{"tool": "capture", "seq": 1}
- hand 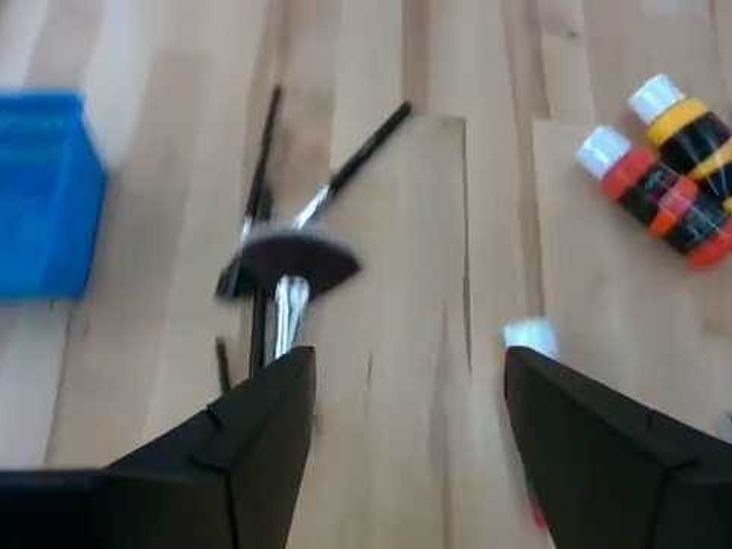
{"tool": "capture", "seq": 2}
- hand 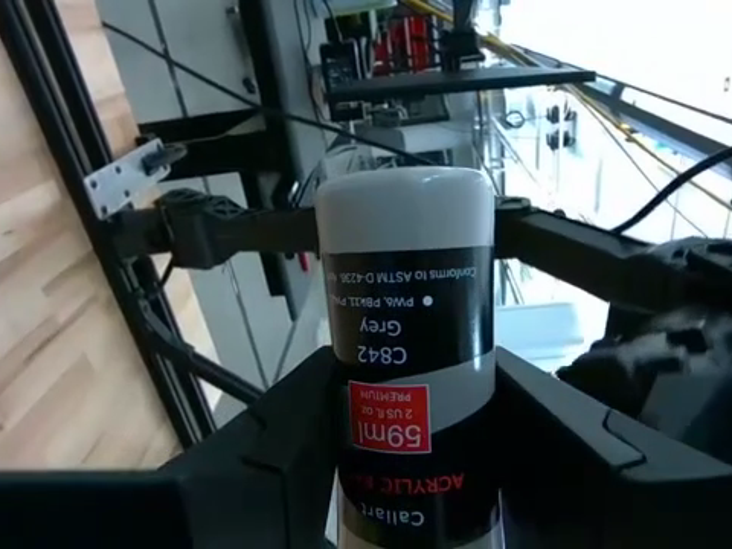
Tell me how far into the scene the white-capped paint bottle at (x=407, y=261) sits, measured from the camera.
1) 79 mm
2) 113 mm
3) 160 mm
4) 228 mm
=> 1) 79 mm
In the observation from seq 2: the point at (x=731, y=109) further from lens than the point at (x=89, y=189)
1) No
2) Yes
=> 2) Yes
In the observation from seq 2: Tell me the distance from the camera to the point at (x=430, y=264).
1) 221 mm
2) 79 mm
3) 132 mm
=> 2) 79 mm
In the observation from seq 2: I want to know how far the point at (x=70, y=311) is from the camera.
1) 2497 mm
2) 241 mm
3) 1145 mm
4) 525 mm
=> 4) 525 mm
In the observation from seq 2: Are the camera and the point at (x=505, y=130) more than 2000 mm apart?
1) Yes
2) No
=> 1) Yes
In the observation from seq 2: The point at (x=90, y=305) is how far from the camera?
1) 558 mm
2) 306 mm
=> 1) 558 mm
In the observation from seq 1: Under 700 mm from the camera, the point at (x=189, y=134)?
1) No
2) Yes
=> 2) Yes
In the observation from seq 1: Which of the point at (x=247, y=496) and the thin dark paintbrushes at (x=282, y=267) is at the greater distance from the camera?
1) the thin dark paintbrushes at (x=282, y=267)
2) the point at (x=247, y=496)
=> 1) the thin dark paintbrushes at (x=282, y=267)
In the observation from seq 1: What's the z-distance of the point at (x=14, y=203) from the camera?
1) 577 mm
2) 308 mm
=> 2) 308 mm
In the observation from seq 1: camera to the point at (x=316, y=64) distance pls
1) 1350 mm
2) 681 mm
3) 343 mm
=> 3) 343 mm
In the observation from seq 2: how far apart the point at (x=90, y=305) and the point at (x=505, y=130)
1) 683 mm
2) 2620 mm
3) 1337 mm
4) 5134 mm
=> 4) 5134 mm
